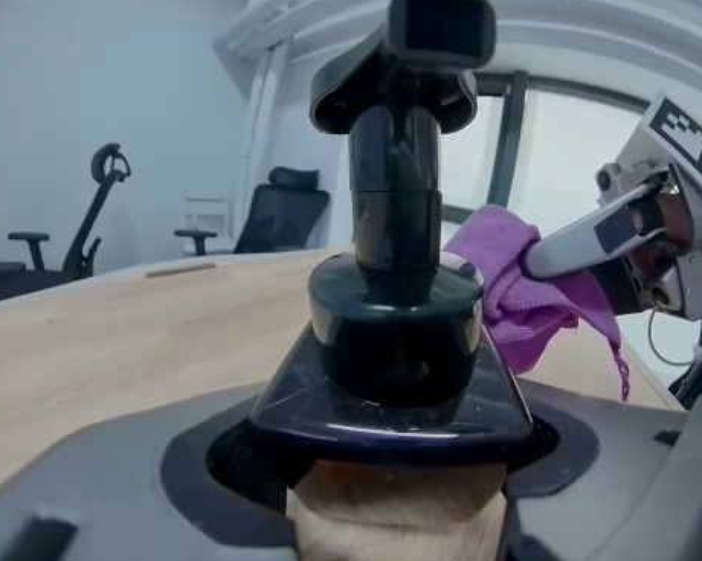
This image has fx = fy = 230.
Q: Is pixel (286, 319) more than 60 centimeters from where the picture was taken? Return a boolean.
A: False
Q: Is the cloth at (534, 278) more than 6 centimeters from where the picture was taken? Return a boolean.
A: True
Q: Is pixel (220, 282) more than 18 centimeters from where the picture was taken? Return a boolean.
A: True
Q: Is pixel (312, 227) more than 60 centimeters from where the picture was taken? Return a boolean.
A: True
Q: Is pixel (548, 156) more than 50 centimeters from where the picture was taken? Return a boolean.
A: True
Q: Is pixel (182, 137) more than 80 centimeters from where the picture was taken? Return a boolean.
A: True
